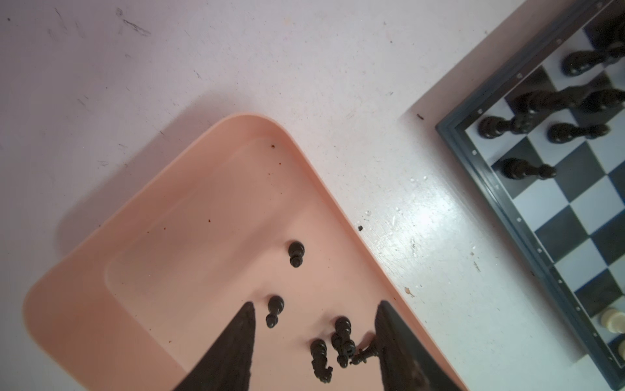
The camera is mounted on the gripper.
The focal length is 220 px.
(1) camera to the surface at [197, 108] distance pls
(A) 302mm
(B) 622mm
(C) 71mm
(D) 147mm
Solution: D
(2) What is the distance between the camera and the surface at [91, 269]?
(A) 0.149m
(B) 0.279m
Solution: A
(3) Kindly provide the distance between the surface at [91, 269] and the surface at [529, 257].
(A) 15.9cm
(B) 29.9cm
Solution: B
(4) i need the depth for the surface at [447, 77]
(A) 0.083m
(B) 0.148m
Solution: B
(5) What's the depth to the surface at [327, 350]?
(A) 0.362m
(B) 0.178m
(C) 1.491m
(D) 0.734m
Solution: B
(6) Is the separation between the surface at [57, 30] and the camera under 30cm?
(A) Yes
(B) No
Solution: A
